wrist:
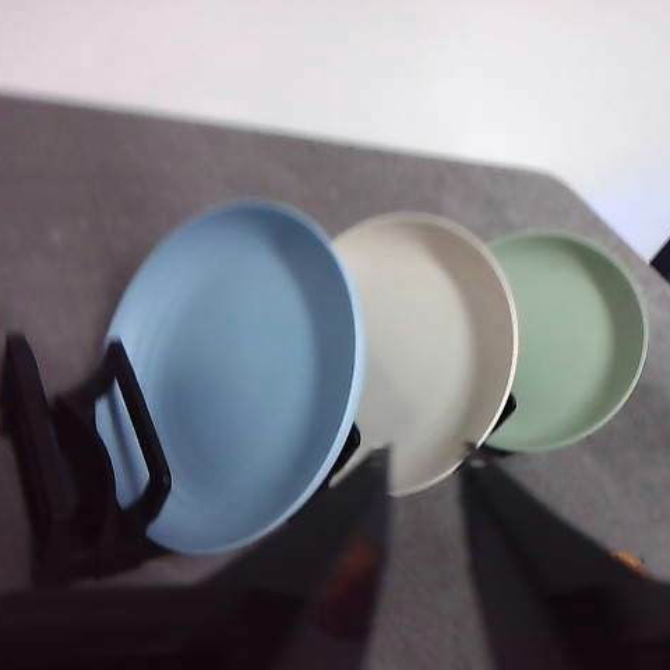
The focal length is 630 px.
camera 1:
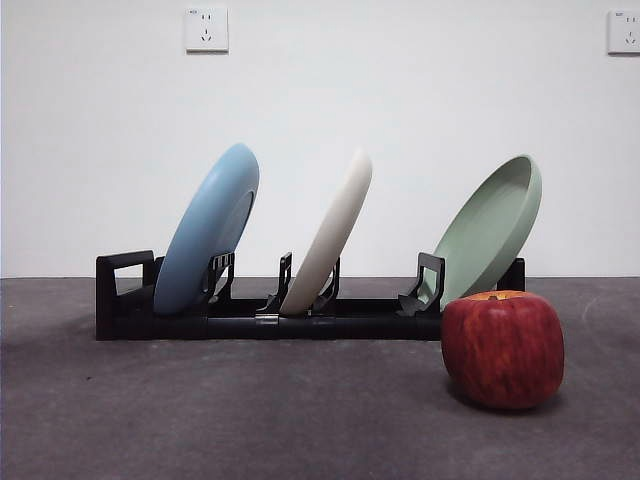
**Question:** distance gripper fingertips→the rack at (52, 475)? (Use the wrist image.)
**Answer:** roughly 25.7 cm

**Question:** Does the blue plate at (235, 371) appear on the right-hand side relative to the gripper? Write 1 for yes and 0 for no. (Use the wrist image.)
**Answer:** 0

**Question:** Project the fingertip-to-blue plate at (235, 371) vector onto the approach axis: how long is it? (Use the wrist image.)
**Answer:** Close to 24.1 cm.

